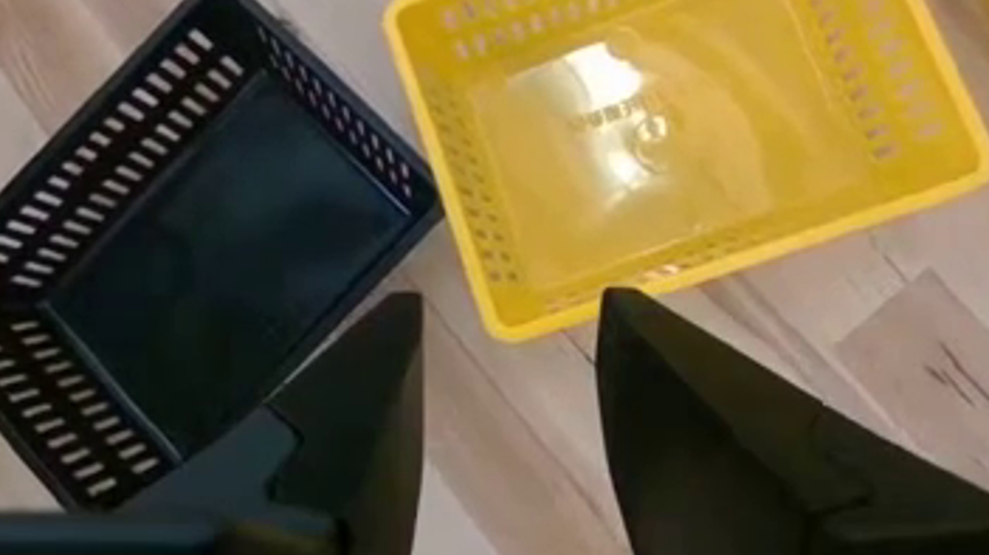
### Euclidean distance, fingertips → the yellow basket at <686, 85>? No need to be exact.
The fingertips are 24 centimetres from the yellow basket at <686, 85>.

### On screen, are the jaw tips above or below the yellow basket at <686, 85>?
The jaw tips appear below the yellow basket at <686, 85> in the picture.

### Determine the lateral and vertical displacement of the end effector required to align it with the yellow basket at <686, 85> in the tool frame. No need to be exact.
To line the gripper up with the yellow basket at <686, 85> in its own frame, it should move 8 centimetres right and 3 centimetres down.

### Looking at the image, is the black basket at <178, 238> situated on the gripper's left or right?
Left!

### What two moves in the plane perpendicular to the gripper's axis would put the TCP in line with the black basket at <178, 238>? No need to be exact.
To center the black basket at <178, 238> on the tool axis, the gripper moves 11 centimetres left and 9 centimetres down.

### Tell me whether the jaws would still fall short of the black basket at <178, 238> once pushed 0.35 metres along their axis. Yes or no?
No

